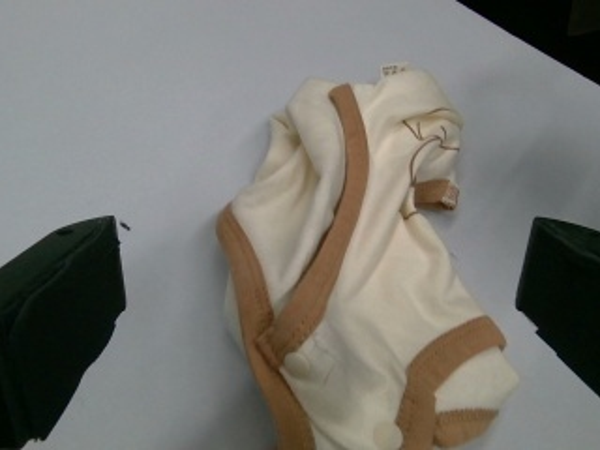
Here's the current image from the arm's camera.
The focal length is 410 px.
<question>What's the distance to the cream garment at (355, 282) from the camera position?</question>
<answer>roughly 6.6in</answer>
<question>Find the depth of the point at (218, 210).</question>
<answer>roughly 7.9in</answer>
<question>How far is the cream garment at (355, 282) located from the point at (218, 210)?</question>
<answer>roughly 3.0in</answer>
